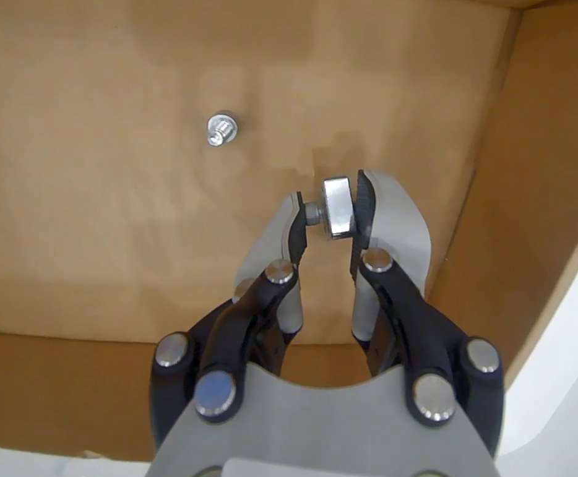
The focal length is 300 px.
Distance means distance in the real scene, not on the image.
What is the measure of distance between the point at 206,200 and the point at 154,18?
7.7 cm

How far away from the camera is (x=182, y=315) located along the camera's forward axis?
184mm

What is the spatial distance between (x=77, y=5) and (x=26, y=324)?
0.177m

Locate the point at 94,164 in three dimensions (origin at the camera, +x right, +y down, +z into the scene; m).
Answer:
(-0.086, -0.033, 0.135)

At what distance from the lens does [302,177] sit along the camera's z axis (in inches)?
5.47

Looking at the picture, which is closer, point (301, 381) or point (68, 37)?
point (68, 37)

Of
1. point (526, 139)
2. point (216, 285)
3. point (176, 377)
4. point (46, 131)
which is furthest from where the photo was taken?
point (216, 285)

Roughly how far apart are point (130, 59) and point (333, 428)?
138mm

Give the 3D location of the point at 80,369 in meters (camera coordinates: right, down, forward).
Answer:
(-0.115, 0.073, 0.180)

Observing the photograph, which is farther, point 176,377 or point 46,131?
point 46,131

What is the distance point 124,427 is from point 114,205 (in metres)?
0.109

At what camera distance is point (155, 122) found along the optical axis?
125 mm

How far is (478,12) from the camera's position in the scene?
0.100 m

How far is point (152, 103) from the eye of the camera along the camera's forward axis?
0.121 meters

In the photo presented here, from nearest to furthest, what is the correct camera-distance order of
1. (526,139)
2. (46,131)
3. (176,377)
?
(176,377), (526,139), (46,131)

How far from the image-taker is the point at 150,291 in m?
0.174

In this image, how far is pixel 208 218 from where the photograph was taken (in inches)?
5.91

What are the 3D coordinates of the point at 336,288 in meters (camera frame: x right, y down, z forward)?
(0.030, 0.028, 0.175)

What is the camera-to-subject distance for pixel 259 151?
0.132 metres

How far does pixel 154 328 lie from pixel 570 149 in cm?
21.9

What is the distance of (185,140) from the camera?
12.9cm

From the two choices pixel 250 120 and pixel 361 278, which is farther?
pixel 250 120

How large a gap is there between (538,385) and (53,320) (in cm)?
37.5
